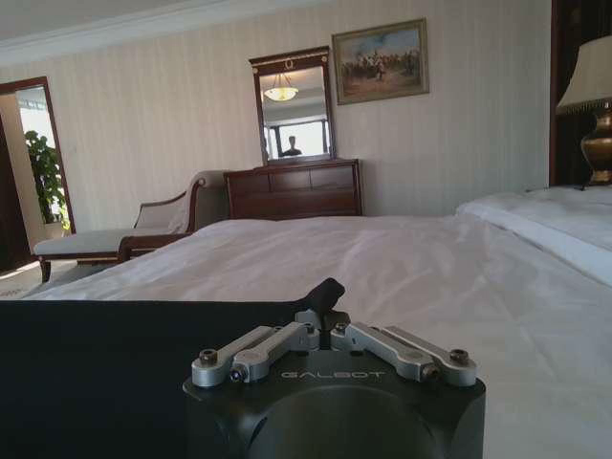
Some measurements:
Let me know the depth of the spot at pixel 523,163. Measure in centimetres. 316 cm.
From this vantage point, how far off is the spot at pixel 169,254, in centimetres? 106 cm.
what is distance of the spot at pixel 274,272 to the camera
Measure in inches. 31 in.
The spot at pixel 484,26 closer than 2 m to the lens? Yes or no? No.
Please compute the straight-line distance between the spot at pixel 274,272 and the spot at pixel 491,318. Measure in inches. 17 in.
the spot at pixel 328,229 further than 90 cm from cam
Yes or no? Yes.
